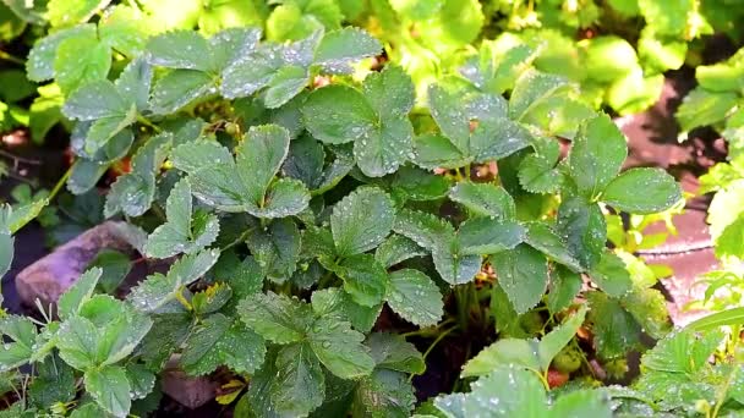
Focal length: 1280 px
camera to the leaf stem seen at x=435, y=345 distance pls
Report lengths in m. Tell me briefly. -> 1.29 m or so.
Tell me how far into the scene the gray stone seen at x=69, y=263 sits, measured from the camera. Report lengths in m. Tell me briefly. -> 1.36 m or so.
